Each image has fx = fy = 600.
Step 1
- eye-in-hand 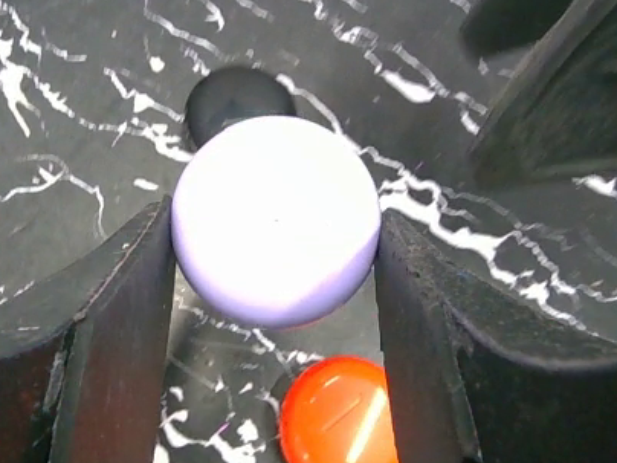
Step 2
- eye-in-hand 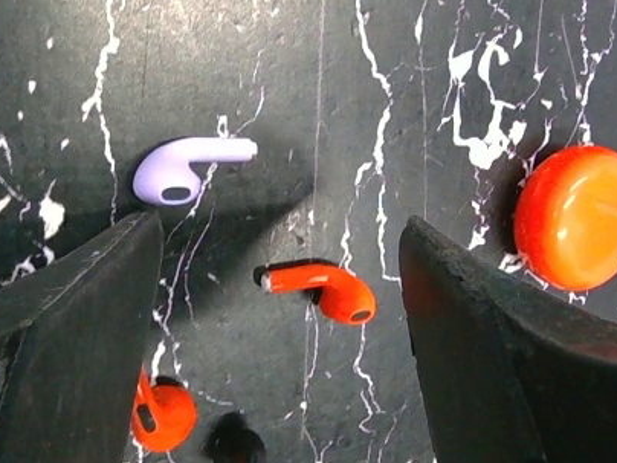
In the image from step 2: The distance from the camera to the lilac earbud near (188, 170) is one hundred fifty-one millimetres.
